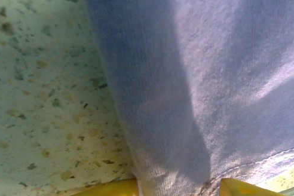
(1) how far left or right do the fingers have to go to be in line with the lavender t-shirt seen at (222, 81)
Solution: 1.3 centimetres right
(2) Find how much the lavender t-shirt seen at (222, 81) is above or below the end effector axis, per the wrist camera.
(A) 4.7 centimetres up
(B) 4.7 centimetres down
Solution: (A) 4.7 centimetres up
